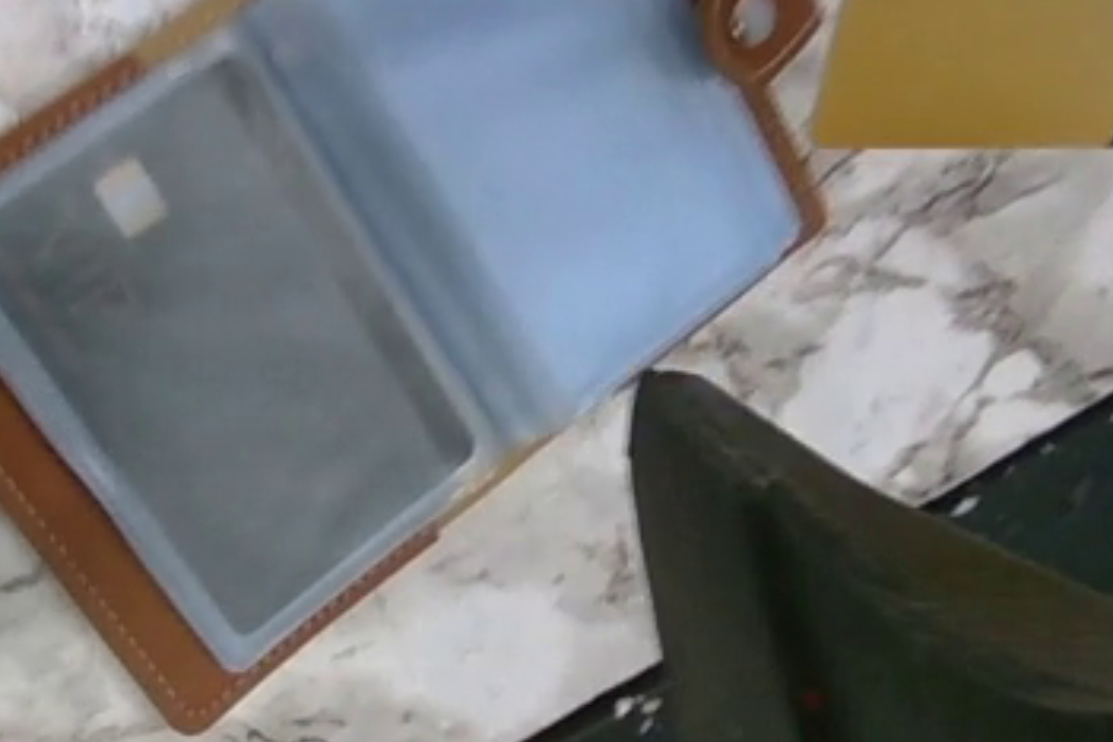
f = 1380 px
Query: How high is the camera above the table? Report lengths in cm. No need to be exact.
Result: 22 centimeters
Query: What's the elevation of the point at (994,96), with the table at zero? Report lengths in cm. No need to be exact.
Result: 11 centimeters
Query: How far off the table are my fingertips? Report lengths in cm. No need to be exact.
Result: 9 centimeters
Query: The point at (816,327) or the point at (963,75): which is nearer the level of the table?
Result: the point at (816,327)
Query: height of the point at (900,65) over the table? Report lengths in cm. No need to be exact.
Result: 10 centimeters
